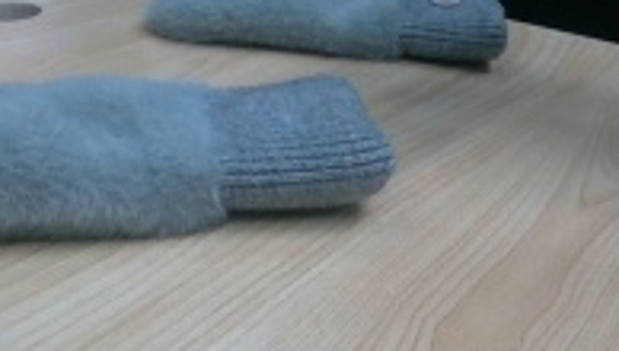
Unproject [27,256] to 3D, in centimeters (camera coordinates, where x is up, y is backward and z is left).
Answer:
(-2.7, -22.1, 9.4)

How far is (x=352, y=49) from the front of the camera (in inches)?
16.56

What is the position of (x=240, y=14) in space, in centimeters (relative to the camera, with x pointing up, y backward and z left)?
(9.6, -41.8, 4.2)

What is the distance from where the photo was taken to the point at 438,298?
22.2cm

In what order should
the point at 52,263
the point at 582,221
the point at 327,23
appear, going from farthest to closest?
the point at 327,23 > the point at 582,221 > the point at 52,263

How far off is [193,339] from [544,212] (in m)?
0.153

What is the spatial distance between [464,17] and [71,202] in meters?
0.272

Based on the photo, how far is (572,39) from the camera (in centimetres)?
49.6

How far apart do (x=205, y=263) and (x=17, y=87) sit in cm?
10.8

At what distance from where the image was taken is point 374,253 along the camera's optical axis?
0.242m

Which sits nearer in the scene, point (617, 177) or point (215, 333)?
point (215, 333)

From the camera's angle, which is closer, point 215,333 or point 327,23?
point 215,333

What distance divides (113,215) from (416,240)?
0.352 feet

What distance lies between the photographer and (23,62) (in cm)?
38.4

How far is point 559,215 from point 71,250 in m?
0.184

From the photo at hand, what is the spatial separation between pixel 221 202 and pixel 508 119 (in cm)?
18.0

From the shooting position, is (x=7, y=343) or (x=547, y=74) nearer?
(x=7, y=343)

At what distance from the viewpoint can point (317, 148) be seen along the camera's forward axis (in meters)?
0.240

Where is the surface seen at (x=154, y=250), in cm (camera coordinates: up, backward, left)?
(-2.6, -23.2, 5.3)

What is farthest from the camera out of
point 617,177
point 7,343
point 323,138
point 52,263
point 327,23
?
point 327,23

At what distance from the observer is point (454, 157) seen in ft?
1.033

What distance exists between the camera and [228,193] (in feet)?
0.785

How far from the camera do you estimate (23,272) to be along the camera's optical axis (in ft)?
0.701
